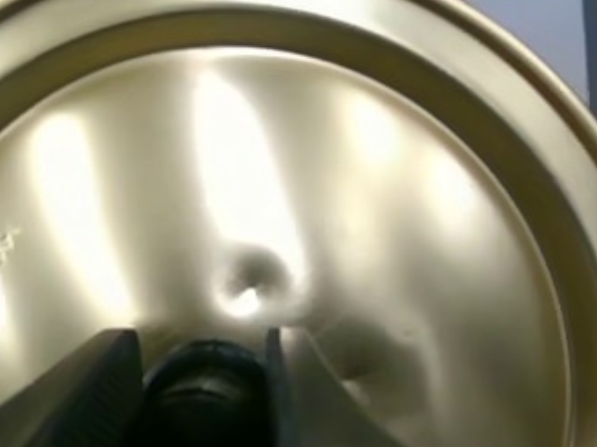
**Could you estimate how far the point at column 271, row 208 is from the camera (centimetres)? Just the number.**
15.0

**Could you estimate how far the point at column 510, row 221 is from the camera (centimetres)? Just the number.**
15.1

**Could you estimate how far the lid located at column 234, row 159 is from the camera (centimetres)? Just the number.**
15.0

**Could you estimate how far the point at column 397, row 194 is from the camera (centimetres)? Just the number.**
15.1

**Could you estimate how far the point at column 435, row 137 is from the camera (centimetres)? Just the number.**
15.2

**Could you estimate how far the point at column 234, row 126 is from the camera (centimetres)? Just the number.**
15.1

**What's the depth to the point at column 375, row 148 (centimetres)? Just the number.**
15.1

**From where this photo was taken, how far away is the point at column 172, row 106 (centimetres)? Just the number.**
15.1

